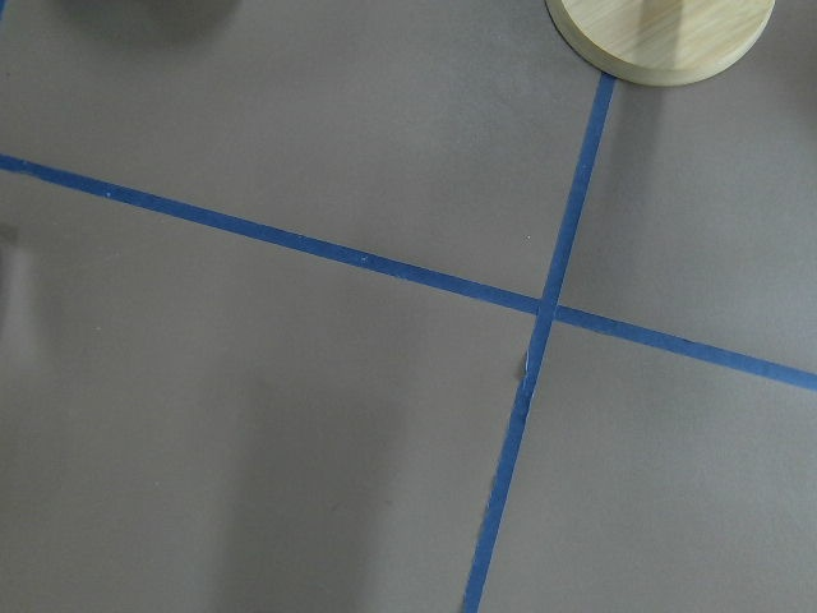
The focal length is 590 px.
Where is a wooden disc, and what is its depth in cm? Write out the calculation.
Position in the image: (664, 32)
Edge pixels: (568, 43), (753, 43)
Apparent span = 753 − 568 = 185 px
Real span ≈ 11.7 cm
Depth = focal length × real span / apparent span = 590 × 11.7 / 185 = 37.3 cm
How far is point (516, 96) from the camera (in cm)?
38.4
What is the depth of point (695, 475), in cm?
35.8
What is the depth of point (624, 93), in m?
0.383
